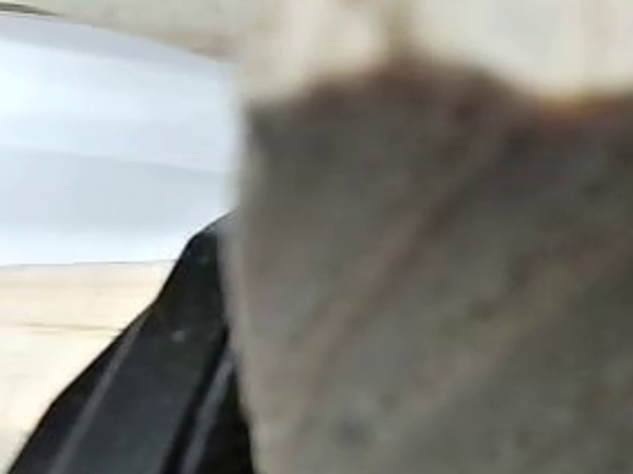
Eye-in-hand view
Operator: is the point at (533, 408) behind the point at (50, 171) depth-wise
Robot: Nope.
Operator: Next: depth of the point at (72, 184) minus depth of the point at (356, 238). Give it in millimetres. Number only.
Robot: 165
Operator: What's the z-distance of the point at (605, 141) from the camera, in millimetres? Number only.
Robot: 37
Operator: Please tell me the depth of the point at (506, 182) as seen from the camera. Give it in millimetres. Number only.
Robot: 40
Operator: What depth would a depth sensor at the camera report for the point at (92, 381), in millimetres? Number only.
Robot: 68
